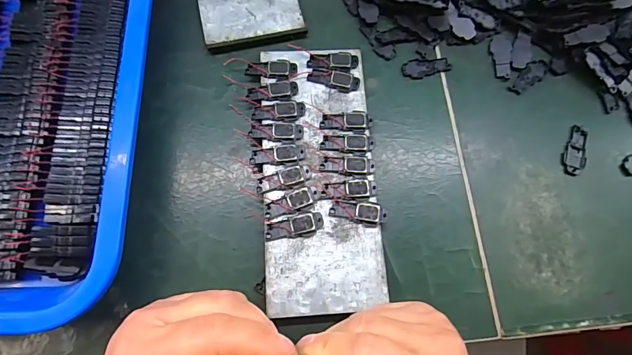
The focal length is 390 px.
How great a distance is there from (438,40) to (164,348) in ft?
0.965

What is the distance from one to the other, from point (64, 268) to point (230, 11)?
0.222 meters

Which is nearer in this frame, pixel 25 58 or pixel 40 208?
pixel 40 208

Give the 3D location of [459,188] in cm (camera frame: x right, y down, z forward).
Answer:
(10.5, 0.8, 28.4)

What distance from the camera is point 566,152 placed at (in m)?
0.296

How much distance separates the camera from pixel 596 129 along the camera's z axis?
0.298m

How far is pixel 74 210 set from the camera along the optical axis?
9.94 inches

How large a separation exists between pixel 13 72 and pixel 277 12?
19.7 centimetres

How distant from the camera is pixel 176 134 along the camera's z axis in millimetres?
285

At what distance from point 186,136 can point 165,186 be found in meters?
0.040

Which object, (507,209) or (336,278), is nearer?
(336,278)

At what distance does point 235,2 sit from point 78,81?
0.134 m

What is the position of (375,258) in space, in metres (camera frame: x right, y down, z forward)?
(0.040, 0.054, 0.258)

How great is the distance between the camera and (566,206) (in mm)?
284

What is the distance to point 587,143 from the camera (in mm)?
297

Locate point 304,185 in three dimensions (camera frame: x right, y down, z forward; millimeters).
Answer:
(-8, 6, 268)

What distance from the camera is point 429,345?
181mm

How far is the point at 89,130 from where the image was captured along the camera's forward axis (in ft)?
0.876

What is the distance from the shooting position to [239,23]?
309 millimetres

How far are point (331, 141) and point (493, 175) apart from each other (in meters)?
0.124

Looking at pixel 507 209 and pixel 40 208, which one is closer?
pixel 40 208
